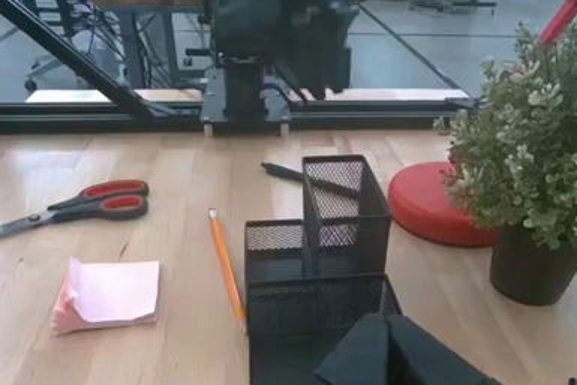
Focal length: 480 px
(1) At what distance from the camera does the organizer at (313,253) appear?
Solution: 384 millimeters
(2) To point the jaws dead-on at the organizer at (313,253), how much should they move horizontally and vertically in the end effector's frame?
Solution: Left 28 millimeters, then down 74 millimeters
